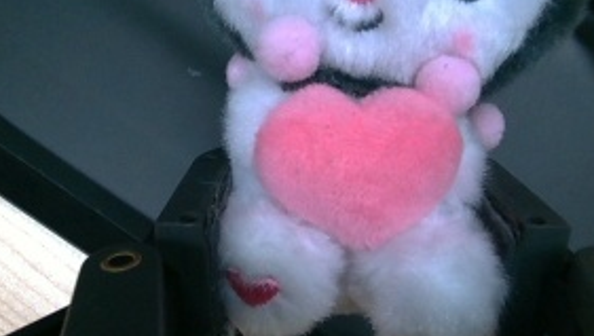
Query: depth from camera for pixel (425, 248)
I need it in centimeters.
Result: 7
Query: For this image, determine the depth of pixel (153, 197). I need it in centimeters.
Result: 15
Query: Give me the range from the camera to pixel (161, 208). I need it in centimeters.
Result: 15
Query: Pixel (239, 184) — depth? I need it in centimeters.
Result: 8
Query: Between the black oval tray at (47, 49) and the small white plush toy at (362, 140), what's the distance? I need it in centimeters.
Result: 13
Query: If you measured straight from pixel (425, 248) to pixel (157, 210) with a ruler, what would you get? I need it in centimeters.
Result: 11
